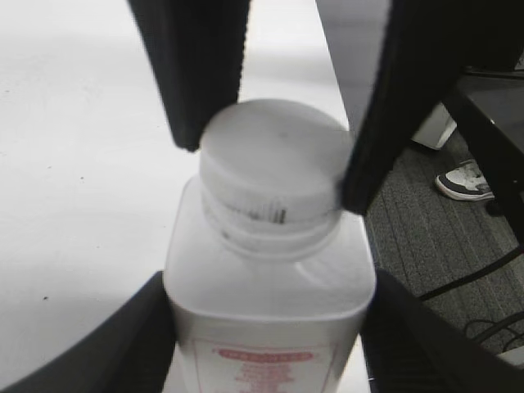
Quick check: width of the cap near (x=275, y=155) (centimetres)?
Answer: about 3.4 cm
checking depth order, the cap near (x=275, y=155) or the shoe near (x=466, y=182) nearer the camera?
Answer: the cap
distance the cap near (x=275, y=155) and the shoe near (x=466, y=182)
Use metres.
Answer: about 1.275 m
